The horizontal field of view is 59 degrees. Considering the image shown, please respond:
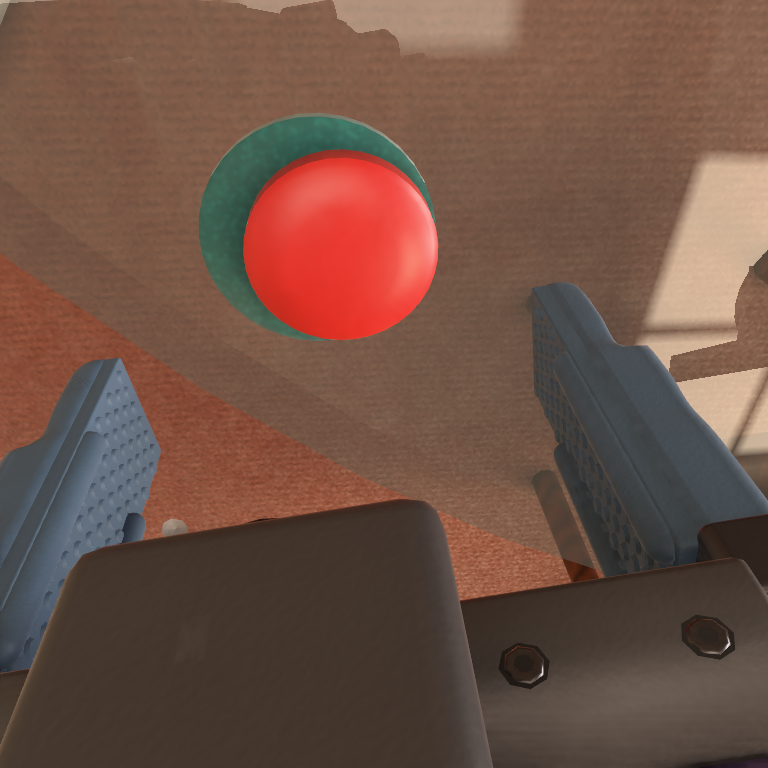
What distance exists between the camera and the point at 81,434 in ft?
0.42

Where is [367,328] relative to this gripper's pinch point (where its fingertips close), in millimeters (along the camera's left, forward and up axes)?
(-6, 50, 14)

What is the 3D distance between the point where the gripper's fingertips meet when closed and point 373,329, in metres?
0.05

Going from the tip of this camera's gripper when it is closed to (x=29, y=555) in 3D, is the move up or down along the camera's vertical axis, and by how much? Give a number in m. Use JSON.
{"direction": "down", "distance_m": 0.029}

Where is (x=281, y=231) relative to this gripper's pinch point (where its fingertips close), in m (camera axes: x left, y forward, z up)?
(0.017, 0.029, 0.039)

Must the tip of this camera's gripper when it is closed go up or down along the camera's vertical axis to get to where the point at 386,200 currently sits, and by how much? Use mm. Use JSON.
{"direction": "up", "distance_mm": 47}

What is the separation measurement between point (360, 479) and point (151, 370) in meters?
0.42

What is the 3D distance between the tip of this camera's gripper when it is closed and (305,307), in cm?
4.8

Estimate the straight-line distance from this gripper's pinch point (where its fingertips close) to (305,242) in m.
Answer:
0.05

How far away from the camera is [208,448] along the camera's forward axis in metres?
1.18

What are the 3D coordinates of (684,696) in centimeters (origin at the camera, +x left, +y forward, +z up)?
(-2.7, 6.1, -2.8)

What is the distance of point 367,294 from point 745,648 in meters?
0.15

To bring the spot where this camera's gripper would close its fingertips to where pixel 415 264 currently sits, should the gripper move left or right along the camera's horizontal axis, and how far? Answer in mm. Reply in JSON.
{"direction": "right", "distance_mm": 20}

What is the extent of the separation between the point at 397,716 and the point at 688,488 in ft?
0.22

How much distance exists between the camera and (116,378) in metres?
0.15

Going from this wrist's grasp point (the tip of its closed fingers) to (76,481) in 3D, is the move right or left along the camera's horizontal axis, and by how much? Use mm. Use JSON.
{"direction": "left", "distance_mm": 42}

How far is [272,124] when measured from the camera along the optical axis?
18.3 centimetres

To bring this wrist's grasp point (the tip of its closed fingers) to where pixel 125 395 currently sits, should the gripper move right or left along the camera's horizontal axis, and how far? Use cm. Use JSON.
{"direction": "left", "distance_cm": 4.6}

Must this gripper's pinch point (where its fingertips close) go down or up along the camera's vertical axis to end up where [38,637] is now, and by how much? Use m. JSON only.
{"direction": "down", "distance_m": 0.041}

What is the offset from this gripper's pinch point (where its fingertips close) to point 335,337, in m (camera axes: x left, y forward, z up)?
(0.004, 0.052, 0.012)
